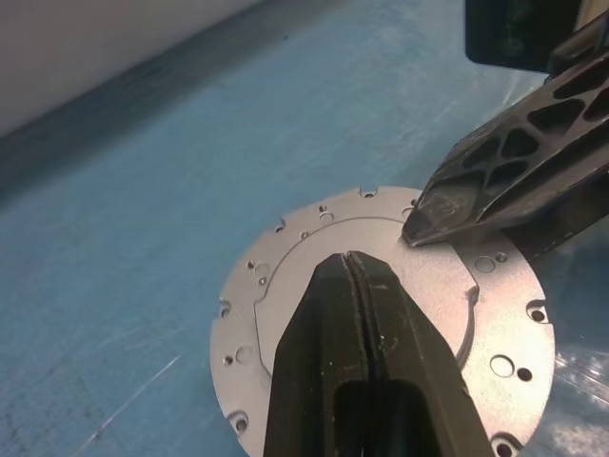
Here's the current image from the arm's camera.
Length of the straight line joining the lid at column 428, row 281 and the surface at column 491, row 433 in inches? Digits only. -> 1.5
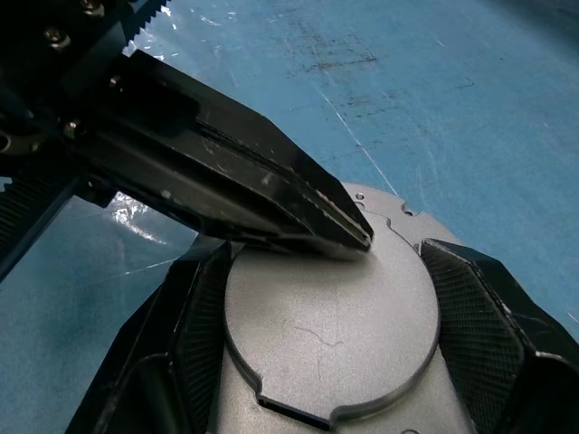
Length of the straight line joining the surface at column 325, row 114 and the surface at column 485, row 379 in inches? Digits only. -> 6.7
